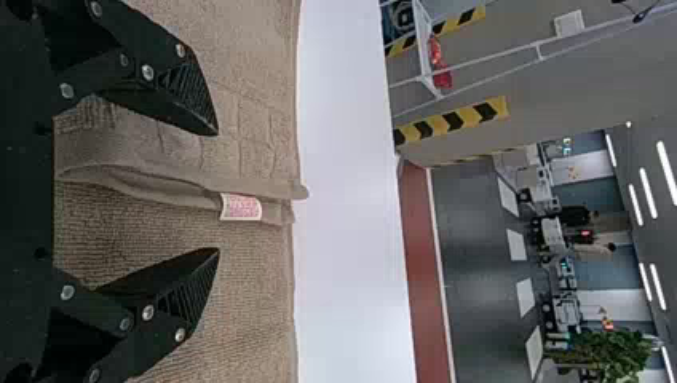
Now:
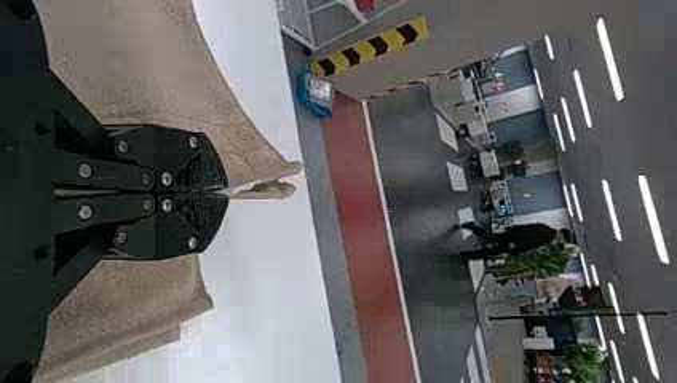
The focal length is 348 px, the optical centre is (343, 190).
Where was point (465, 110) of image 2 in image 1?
[528, 175]
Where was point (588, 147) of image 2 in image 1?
[672, 227]
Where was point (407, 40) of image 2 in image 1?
[485, 118]
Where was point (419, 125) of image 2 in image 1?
[479, 189]
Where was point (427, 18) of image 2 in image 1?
[507, 98]
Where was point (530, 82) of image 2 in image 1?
[601, 146]
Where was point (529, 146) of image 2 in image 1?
[597, 214]
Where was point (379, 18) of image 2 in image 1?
[455, 95]
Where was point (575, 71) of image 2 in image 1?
[659, 142]
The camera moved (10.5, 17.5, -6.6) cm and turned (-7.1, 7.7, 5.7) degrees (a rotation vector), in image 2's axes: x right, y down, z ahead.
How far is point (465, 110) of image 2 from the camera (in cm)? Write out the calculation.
Same point in image 1: (528, 175)
Lens distortion: small
Corrected for the turn = (528, 175) rotated by (7.1, -7.7, -5.7) degrees = (470, 118)
Shift in y = 118 − 110 = 8 px, too small to triangulate
Depth by eye ≈ 817.3 cm
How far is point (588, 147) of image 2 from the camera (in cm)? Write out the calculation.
Same point in image 1: (672, 227)
Lens distortion: small
Corrected for the turn = (672, 227) rotated by (7.1, -7.7, -5.7) degrees = (593, 155)
Shift in y = 155 − 147 = 8 px, too small to triangulate
Depth by eye ≈ 736.4 cm
